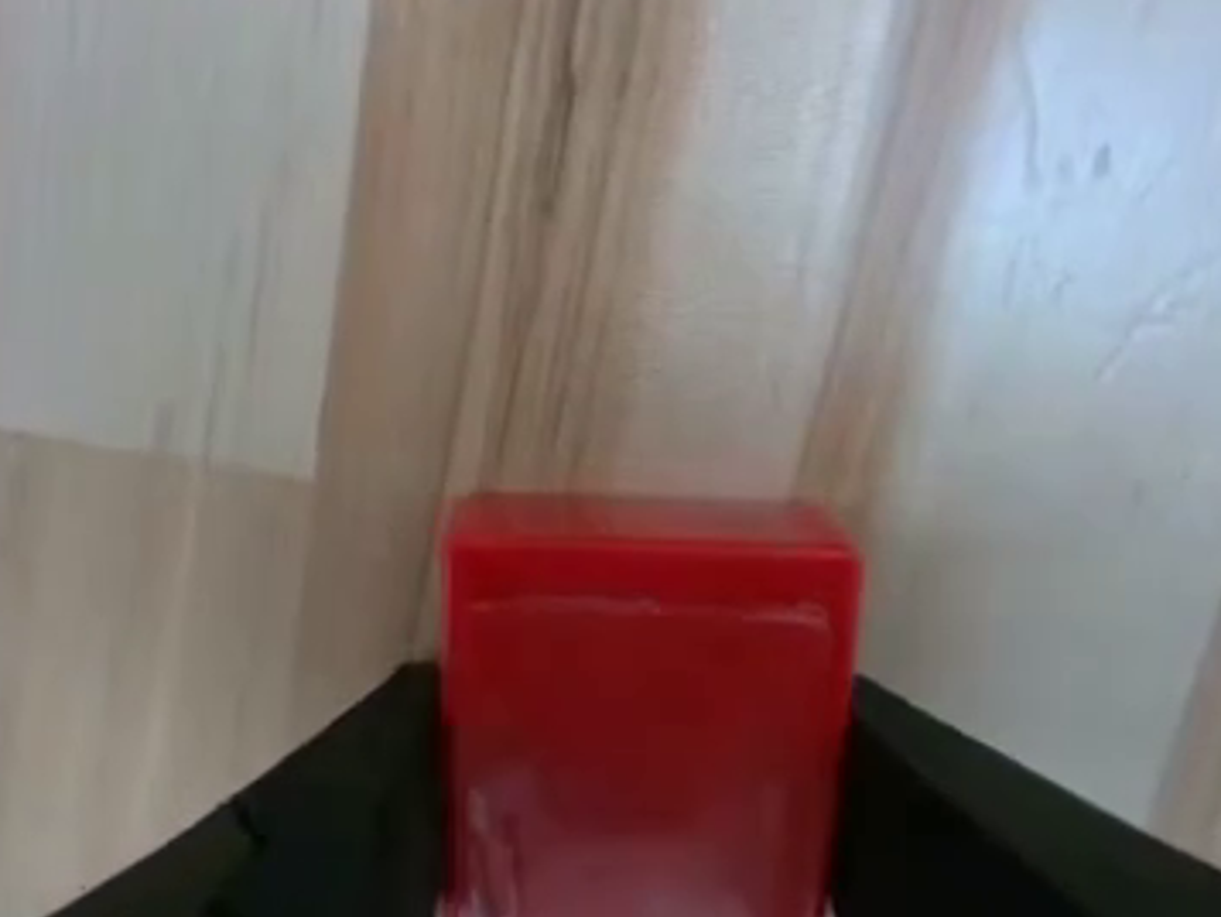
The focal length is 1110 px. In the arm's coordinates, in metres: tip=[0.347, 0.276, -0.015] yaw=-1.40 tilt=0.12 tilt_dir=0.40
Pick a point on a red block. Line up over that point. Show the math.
Red block: pixel (644, 641)
Going straight down, the gripper lands at: (632, 717)
Gap right in the picture ≈ -0.001 m
Gap up in the picture ≈ 0.015 m
Picture right, in the arm's axes = (cos(yaw), sin(yaw)) = (cos(-1.40), sin(-1.40)) = (0.170, -0.985)
Picture up, in the arm's axes = (-sin(yaw), cos(yaw)) = (0.985, 0.170)
Move = gap right · picture right + gap up · picture up = -0.001 · (0.170, -0.985) + 0.015 · (0.985, 0.170) = (0.015, 0.004) m
Goal = tip + move = (0.347, 0.276) + (0.015, 0.004) = (0.362, 0.280) m
Length of the move = √(0.015² + 0.004²) = 0.016 m
Lined up before moving (within 0.02 m)? 0.016 < 0.02, so yes
